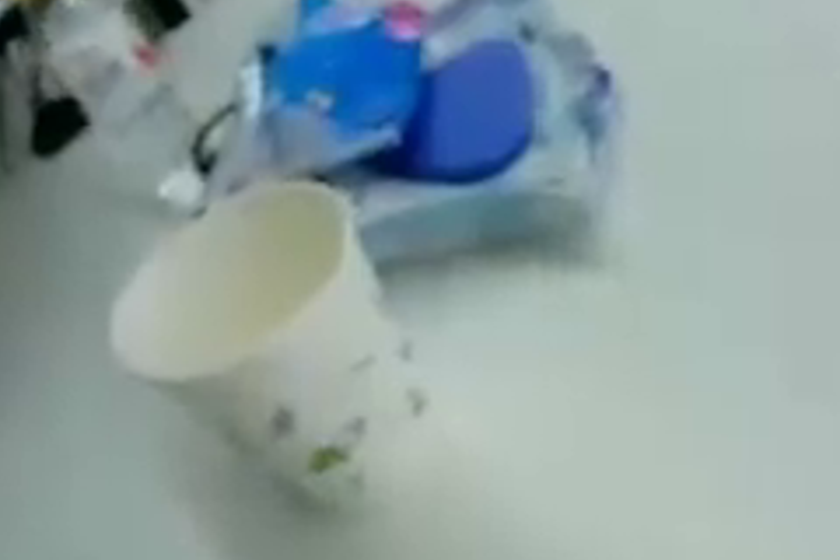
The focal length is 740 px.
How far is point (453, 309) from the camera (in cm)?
25.8
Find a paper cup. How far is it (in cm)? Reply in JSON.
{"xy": [337, 400], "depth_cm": 17.7}
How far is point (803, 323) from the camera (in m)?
0.193
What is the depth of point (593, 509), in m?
0.186
